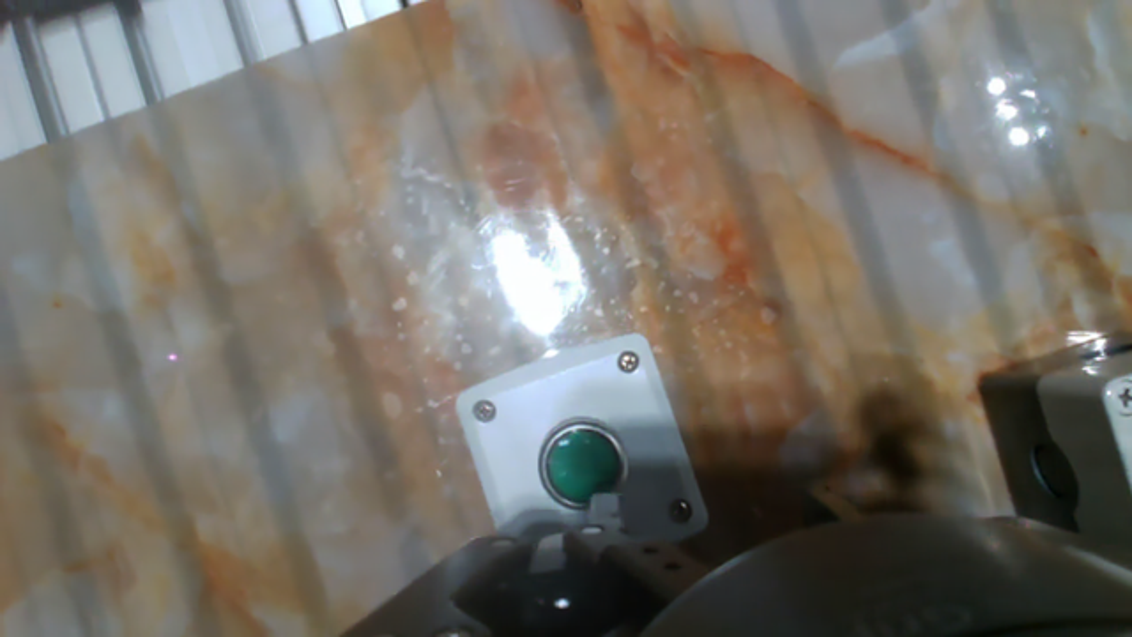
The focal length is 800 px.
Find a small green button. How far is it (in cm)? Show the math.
Position in the image: (584, 457)
Opposite edges: (548, 483), (616, 447)
Size in pixels = sqrt((616 - 548)**2 + (483 - 447)**2) = 77 px
Actual size ~ 2.5 cm
Depth = focal length * actual size / size in pixels = 800 * 2.5 / 77 = 26.0 cm
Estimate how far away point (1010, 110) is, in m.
0.353
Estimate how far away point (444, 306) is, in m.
0.346
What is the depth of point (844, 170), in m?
0.351
